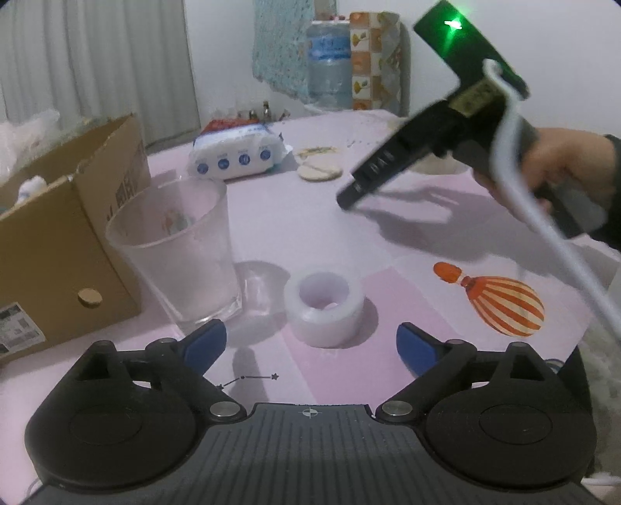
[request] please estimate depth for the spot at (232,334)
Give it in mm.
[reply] Looks like 171 mm.
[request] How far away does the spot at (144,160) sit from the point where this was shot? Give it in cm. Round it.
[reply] Its depth is about 35 cm.
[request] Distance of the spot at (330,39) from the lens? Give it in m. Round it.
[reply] That's 0.91 m.
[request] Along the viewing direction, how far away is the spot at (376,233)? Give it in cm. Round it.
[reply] 24 cm or so.
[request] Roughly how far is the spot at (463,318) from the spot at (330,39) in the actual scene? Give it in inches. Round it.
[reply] Looks like 46 in.
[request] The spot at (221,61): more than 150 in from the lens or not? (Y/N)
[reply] N
